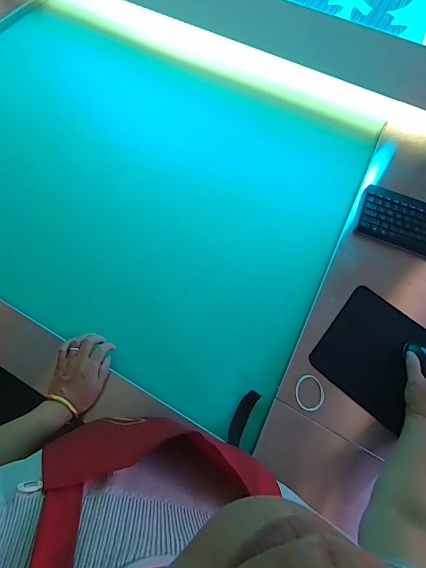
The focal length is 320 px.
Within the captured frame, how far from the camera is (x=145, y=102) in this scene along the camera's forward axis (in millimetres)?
1111

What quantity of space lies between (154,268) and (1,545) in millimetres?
778

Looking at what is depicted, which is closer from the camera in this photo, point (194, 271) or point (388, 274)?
point (388, 274)

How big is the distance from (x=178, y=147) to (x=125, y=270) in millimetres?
501

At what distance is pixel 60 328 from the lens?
2.625 ft

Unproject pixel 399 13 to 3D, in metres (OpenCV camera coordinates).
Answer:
(0.678, -0.990, 1.114)

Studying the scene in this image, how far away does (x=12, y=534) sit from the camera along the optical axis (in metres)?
0.201

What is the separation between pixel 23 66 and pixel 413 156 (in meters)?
1.341

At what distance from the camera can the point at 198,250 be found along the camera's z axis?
963 mm

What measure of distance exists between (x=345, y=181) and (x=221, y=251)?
386mm

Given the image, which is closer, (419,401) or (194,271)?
(419,401)

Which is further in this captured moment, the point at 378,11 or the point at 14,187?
the point at 378,11

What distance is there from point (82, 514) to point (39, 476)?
4.8 centimetres

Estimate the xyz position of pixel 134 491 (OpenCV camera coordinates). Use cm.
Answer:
(-5.9, 15.1, 25.6)

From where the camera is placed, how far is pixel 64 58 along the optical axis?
1.060m

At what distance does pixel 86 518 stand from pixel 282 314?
71.9 centimetres

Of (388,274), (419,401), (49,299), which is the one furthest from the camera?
(49,299)

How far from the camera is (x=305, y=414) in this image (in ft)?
2.044

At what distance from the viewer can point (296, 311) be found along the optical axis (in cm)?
87.1

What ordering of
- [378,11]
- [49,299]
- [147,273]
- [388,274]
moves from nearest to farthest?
[388,274]
[49,299]
[147,273]
[378,11]

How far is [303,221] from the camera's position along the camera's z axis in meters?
0.875

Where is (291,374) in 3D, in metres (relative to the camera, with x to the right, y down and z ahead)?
(0.147, 0.166, 0.652)

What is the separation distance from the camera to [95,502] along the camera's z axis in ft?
0.772
